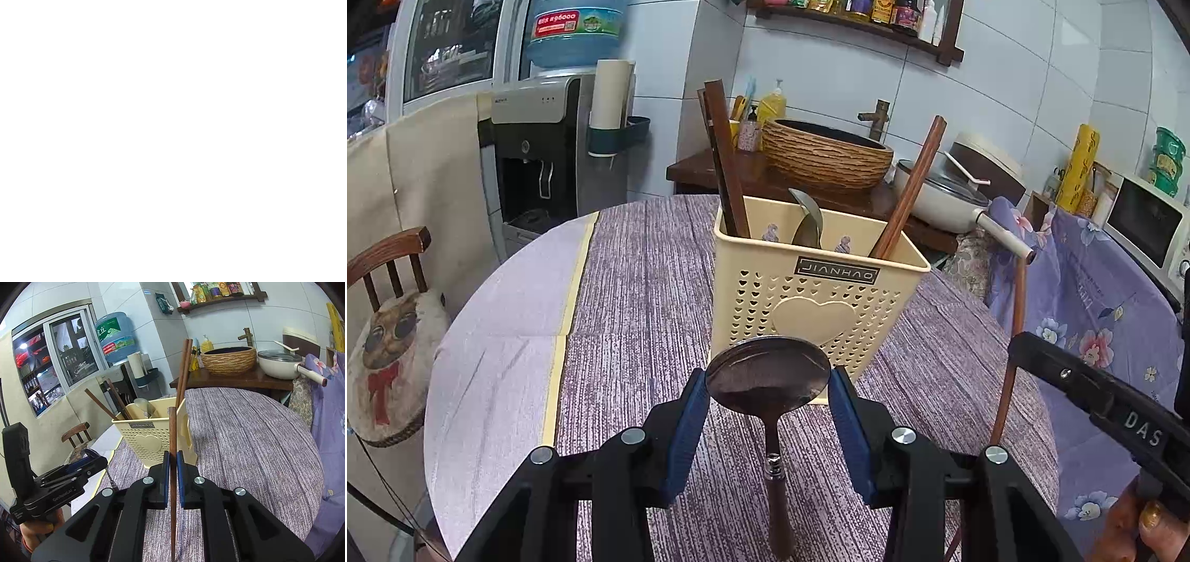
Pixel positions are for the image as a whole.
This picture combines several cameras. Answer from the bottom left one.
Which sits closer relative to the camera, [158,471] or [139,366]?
[158,471]

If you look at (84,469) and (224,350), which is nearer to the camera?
(84,469)

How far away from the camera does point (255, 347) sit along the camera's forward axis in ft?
2.524

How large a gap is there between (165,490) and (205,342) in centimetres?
114.2

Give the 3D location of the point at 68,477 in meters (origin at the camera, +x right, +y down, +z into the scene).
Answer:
(-0.122, 0.065, 0.108)

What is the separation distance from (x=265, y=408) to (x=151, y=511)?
45.2 centimetres

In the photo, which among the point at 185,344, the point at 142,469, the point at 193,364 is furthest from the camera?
the point at 193,364

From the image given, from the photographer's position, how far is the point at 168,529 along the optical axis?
7.05 inches

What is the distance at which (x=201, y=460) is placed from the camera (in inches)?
11.69

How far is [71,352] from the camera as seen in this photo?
0.753m

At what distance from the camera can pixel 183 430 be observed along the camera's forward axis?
0.756 ft

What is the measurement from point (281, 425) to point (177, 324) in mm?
1062

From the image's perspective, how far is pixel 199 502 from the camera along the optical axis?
0.065 meters

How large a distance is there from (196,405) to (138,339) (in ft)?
2.515

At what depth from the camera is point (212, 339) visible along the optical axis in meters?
0.933

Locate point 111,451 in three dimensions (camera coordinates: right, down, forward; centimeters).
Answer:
(-21.2, 10.7, 41.7)

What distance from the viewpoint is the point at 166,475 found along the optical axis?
0.084m

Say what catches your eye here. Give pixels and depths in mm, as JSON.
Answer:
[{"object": "chopstick", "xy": [172, 433], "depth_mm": 124}]
